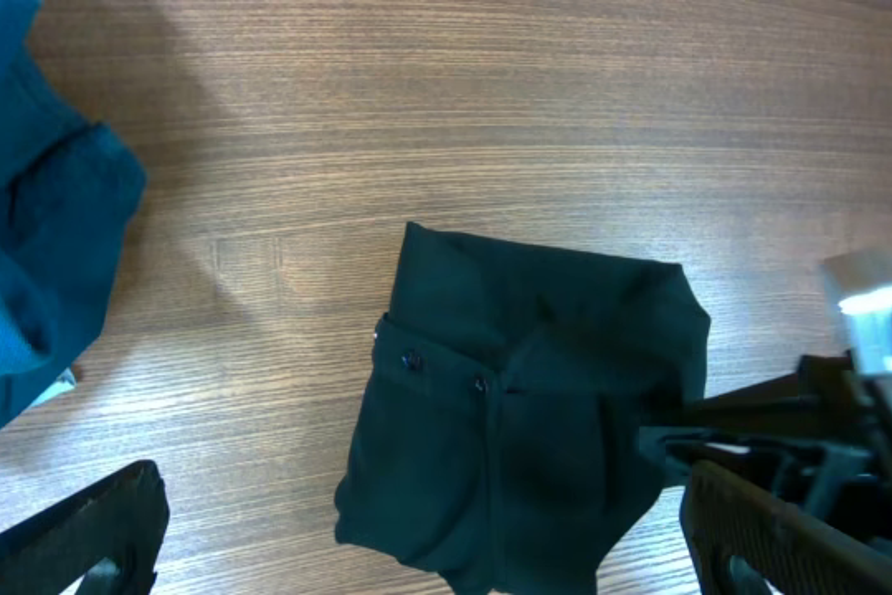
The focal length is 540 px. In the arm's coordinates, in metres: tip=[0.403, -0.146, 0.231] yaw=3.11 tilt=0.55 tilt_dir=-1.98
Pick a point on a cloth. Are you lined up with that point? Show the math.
Cloth: at (539, 346)
Where the gripper would land: (339, 373)
Error right in the image ≈ 0.094 m
Error up in the image ≈ 0.020 m
Image right, in the arm's axes = (cos(yaw), sin(yaw)) = (cos(3.11), sin(3.11)) = (-1.000, 0.032)
Image up, in the arm's axes = (-sin(yaw), cos(yaw)) = (-0.032, -1.000)
Move = error right × image right + error up × image up = 0.094 × (-1.000, 0.032) + 0.020 × (-0.032, -1.000) = (-0.095, -0.017) m
New position = tip + move = (0.403, -0.146) + (-0.095, -0.017) = (0.308, -0.163) m
Length of the move = √((-0.095)² + (-0.017)²) = 0.097 m
Lined up (within 0.02 m)? 0.097 ≥ 0.02, so no
